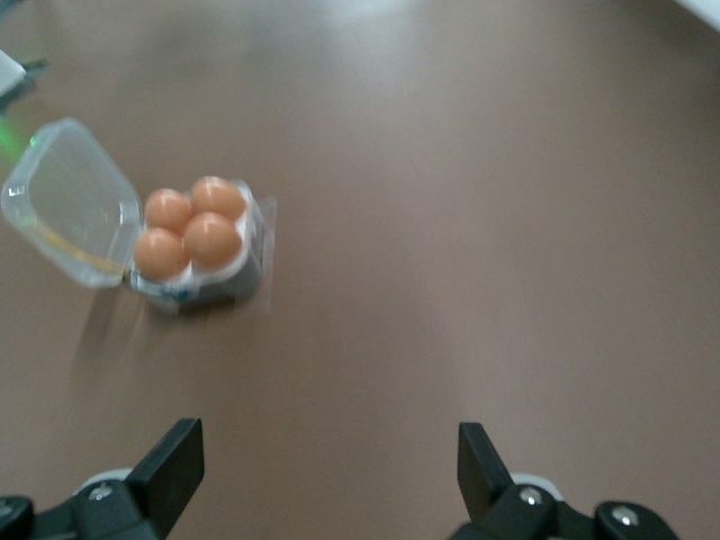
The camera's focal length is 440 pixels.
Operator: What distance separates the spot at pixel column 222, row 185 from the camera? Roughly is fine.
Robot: About 35 centimetres
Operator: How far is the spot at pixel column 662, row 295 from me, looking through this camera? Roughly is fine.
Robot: About 27 centimetres
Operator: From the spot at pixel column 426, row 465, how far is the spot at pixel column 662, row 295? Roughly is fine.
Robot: About 18 centimetres
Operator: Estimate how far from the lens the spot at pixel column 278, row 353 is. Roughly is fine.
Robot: About 31 centimetres
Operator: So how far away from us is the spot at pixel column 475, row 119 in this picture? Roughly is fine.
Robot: About 42 centimetres
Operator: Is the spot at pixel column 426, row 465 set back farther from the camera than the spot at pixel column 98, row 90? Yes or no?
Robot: No
